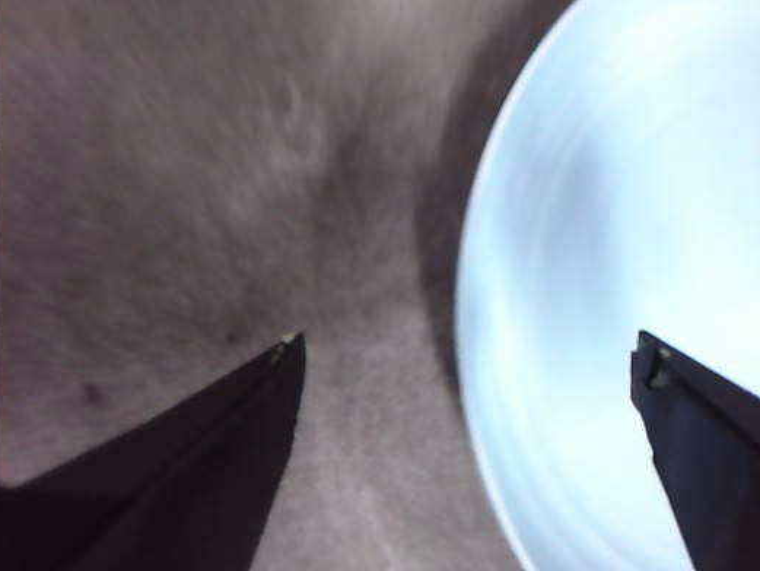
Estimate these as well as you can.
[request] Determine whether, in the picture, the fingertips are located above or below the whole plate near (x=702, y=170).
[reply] below
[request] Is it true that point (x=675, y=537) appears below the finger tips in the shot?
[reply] yes
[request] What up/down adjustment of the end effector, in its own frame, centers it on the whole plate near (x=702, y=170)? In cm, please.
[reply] 2.5 up
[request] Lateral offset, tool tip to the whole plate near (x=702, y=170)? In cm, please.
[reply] 5.9 to the right
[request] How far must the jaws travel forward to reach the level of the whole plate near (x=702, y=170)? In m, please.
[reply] 0.048
